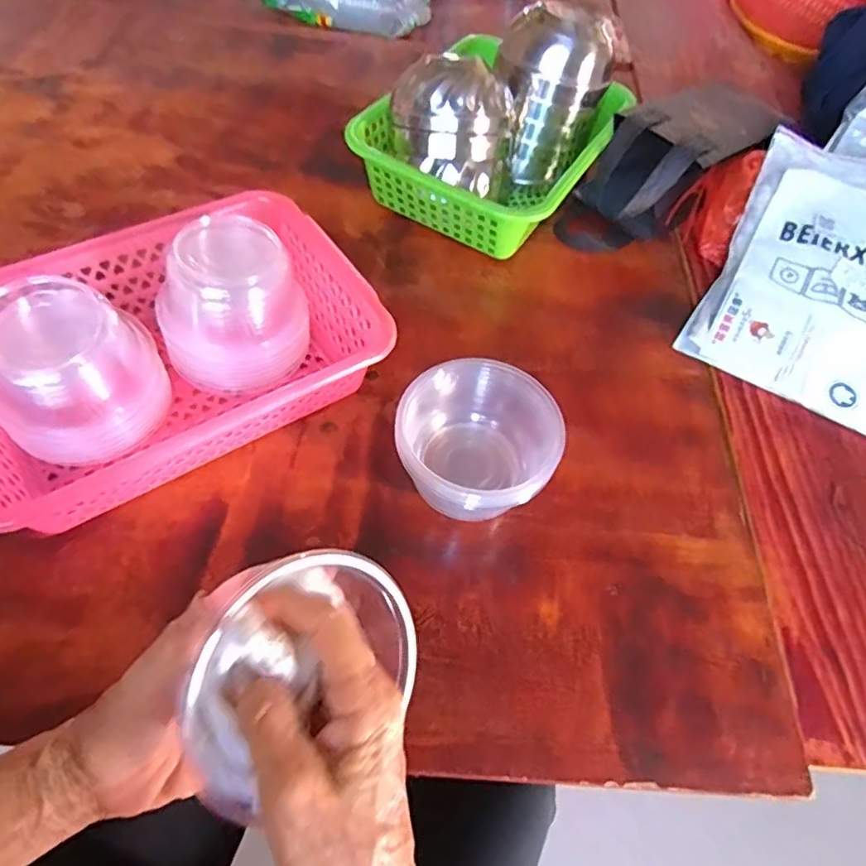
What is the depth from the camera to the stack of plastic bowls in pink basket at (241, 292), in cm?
48.8
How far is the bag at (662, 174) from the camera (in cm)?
68.0
